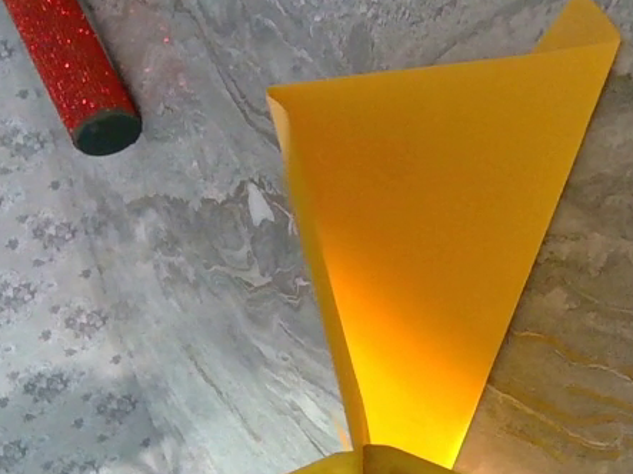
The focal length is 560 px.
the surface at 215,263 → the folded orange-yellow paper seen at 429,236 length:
204 mm
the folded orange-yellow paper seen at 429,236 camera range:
112 mm
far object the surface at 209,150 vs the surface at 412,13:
the surface at 209,150
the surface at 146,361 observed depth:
598 mm
